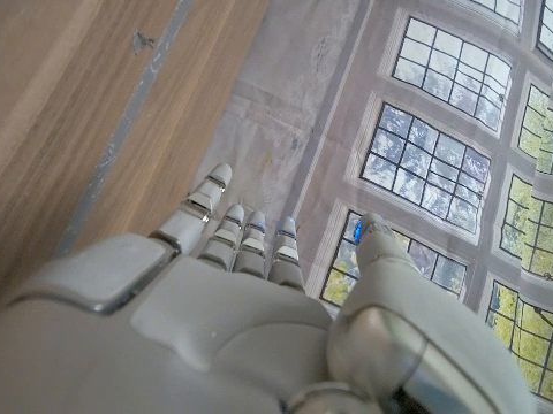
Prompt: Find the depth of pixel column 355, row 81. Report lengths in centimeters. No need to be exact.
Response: 55cm.

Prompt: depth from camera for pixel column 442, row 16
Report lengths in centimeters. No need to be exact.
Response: 62cm.

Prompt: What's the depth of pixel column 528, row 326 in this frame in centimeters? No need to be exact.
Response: 58cm.

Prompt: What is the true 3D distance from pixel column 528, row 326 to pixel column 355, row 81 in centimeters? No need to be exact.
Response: 62cm.

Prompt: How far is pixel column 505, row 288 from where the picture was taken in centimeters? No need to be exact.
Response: 54cm.

